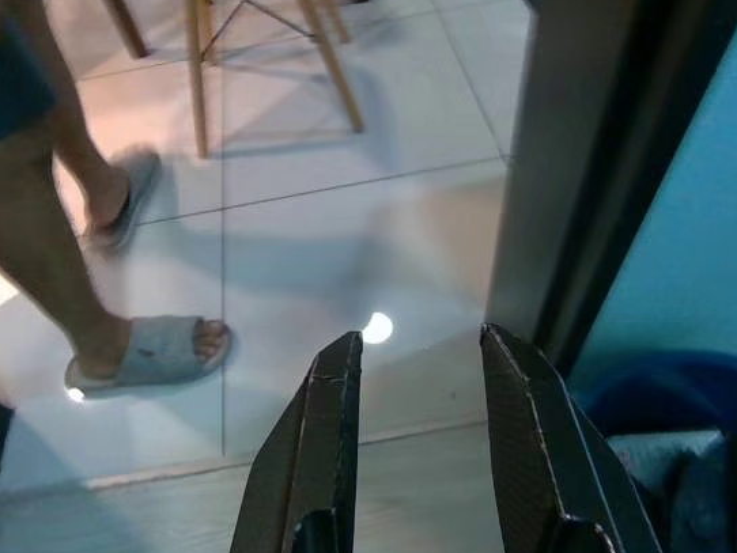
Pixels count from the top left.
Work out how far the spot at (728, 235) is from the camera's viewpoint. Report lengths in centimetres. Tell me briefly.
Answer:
Maybe 40.4 cm.
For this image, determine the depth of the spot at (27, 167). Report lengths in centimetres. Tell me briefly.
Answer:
Approximately 55.1 cm.
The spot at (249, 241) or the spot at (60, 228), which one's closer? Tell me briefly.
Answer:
Going with the spot at (60, 228).
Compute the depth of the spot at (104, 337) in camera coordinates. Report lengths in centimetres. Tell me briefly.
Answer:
Roughly 78.8 cm from the viewpoint.
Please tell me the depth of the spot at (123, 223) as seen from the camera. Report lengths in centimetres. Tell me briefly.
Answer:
The depth is 101.3 cm.
